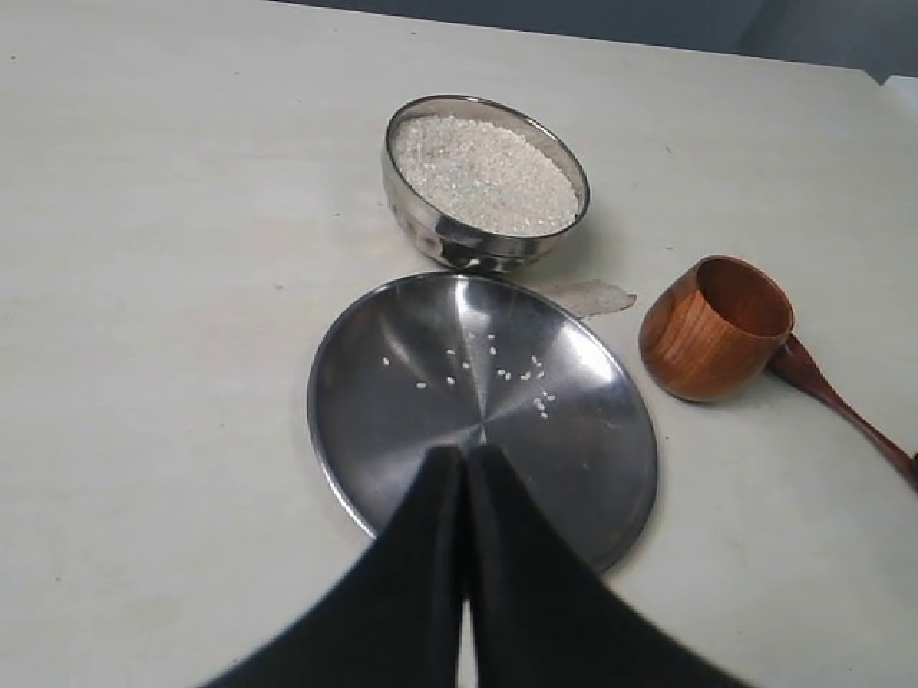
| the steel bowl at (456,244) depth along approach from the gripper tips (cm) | 31.1 |
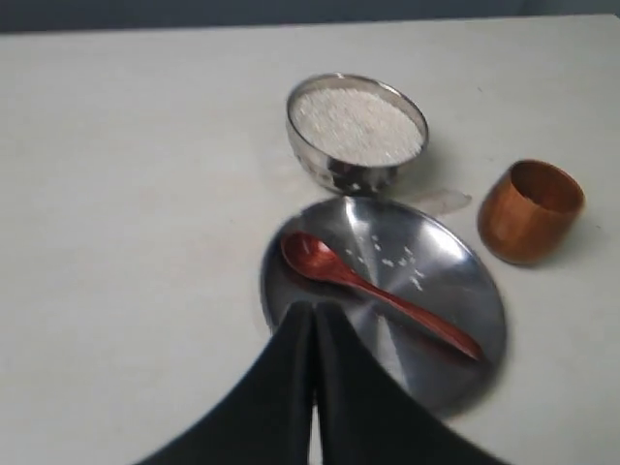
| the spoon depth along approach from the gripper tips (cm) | 27.0 |
